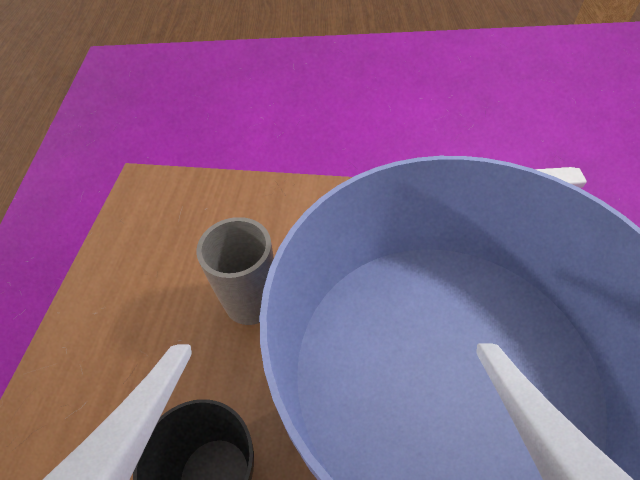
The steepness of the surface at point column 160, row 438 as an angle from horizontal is 82°.
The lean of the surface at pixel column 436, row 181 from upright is 2°.
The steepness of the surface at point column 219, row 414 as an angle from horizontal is 82°.
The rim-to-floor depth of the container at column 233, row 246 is 2 inches.
